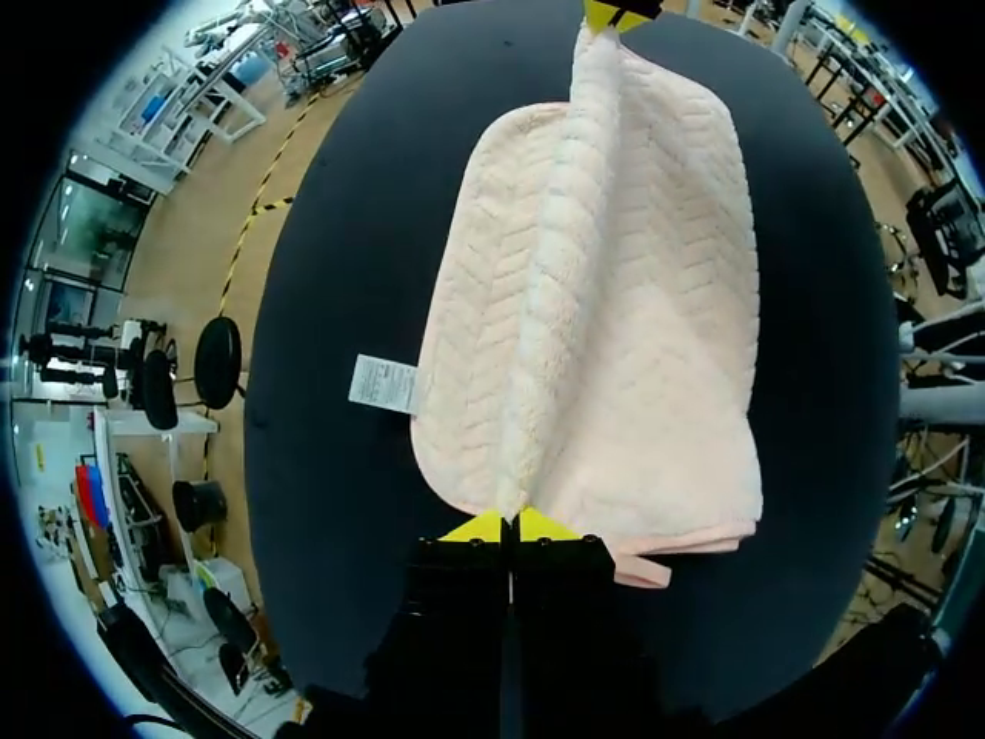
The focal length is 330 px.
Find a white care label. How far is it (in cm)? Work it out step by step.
Position in the image: (380, 384)
Edges: (379, 407), (389, 360)
Apparent size = √((389 − 379)² + (407 − 360)²) = 48 px
Real size ≈ 3.2 cm
Distance from the camera = focal length × real size / apparent size = 330 × 3.2 / 48 = 22.0 cm
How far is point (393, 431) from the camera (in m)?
0.217
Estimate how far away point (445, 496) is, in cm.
20.3
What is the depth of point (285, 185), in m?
1.155
